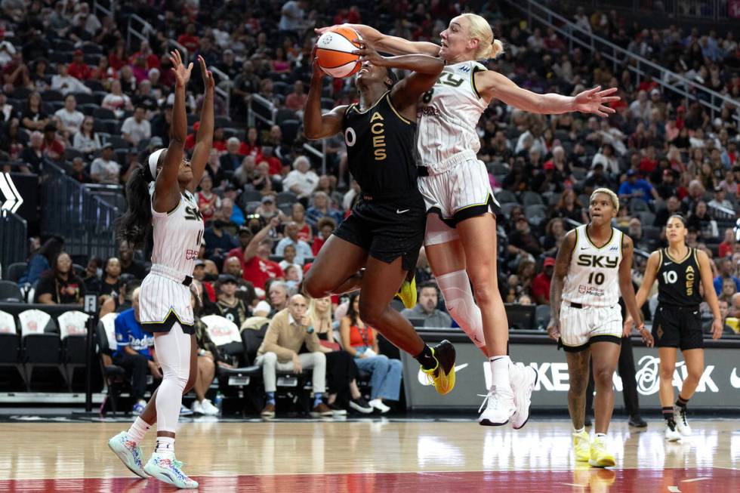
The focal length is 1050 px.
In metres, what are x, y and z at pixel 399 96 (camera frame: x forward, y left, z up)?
(6.12, -0.17, 0.88)

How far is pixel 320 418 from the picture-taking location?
39.8ft

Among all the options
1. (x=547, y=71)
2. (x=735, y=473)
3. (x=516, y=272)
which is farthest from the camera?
(x=547, y=71)

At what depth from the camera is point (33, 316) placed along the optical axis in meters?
12.6

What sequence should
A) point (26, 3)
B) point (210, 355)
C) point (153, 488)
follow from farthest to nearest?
1. point (26, 3)
2. point (210, 355)
3. point (153, 488)

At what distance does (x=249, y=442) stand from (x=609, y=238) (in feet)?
11.6

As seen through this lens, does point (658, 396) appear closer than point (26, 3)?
Yes

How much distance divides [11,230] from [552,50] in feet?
50.2

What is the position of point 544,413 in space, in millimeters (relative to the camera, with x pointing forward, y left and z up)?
(13234, -2208, -2108)

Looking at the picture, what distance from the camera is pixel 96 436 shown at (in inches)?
369

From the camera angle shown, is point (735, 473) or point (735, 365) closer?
point (735, 473)

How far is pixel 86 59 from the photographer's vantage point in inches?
744

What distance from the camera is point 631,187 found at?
20.2 meters

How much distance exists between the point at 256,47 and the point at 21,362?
35.6ft

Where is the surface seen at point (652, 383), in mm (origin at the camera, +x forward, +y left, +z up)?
(13703, -3698, -1797)

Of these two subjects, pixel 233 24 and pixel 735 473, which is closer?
pixel 735 473

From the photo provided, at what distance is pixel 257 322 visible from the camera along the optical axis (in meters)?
12.9

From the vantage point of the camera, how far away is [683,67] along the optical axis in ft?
86.4

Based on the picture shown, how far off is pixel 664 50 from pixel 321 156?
41.0ft

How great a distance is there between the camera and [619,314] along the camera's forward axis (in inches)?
333

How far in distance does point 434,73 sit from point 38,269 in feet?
30.4

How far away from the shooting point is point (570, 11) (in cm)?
2819

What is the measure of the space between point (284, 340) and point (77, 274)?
130 inches
